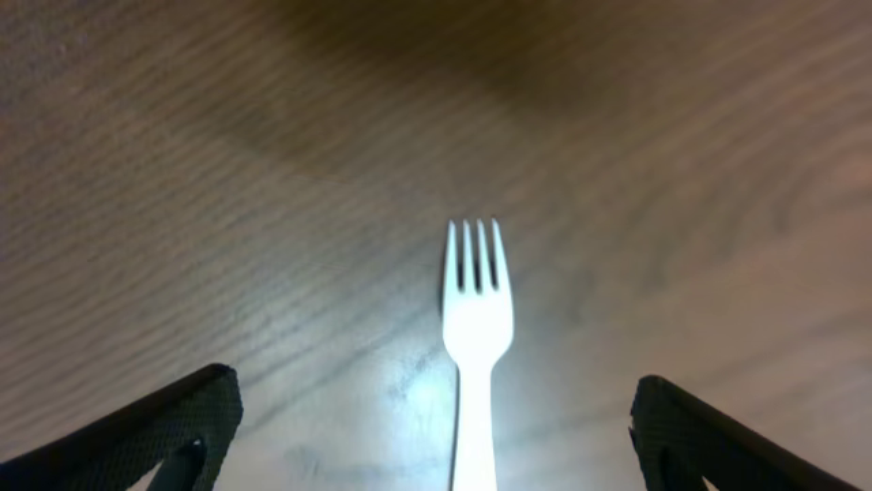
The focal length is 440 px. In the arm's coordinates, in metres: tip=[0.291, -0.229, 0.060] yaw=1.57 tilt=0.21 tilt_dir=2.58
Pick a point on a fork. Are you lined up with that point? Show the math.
Fork: pixel (477, 298)
Spot straight below the gripper: (410, 290)
Gap right in the picture ~ 0.024 m
Gap up in the picture ~ -0.002 m
Picture right, in the arm's axes = (cos(yaw), sin(yaw)) = (cos(1.57), sin(1.57)) = (0.001, 1.000)
Picture up, in the arm's axes = (-sin(yaw), cos(yaw)) = (-1.000, 0.001)
Move = gap right * picture right + gap up * picture up = 0.024 * (0.001, 1.000) + (-0.002) * (-1.000, 0.001) = (0.002, 0.024) m
New position = tip + move = (0.291, -0.229) + (0.002, 0.024) = (0.293, -0.205) m
Distance to move = sqrt(0.002**2 + 0.024**2) = 0.024 m
Lined up (within 0.02 m)? 0.024 >= 0.02, so no
